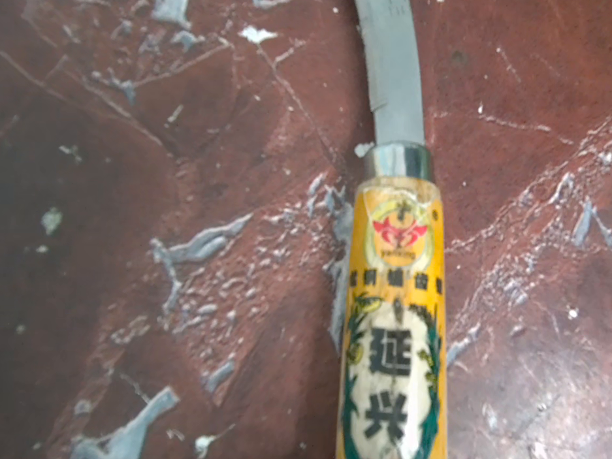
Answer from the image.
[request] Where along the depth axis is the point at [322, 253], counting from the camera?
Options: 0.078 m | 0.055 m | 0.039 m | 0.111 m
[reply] 0.111 m
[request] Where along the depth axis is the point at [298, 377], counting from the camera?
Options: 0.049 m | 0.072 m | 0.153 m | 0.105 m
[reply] 0.105 m
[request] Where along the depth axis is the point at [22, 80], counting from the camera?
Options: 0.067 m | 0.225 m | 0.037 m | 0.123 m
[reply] 0.123 m
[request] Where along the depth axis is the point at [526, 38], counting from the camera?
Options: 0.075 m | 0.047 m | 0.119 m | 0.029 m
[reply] 0.119 m
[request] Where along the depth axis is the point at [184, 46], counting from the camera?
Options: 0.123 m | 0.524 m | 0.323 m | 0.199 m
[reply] 0.123 m
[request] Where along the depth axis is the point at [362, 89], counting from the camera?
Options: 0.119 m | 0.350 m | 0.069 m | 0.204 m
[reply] 0.119 m
